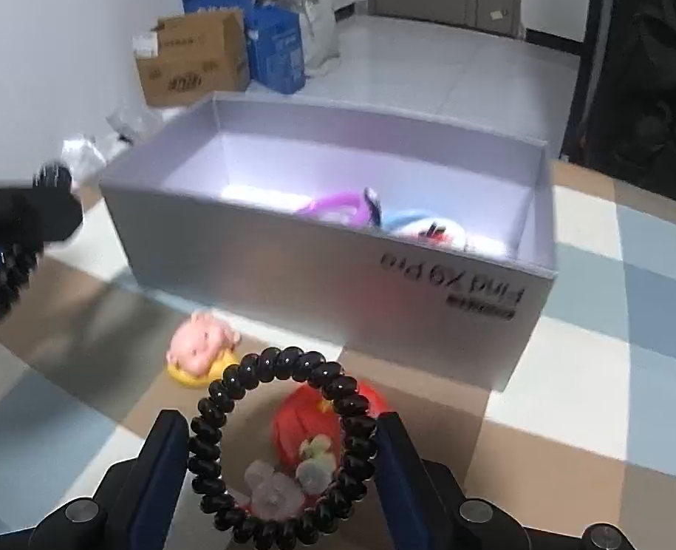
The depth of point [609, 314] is 19.6 centimetres.
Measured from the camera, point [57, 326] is 19.2 centimetres away.
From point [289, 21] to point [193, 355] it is 134.4 centimetres.
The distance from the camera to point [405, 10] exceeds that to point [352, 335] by 201.5 centimetres.
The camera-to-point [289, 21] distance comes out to 123.4 centimetres.
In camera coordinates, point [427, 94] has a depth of 142.1 centimetres.
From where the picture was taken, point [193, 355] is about 16.1 centimetres away.
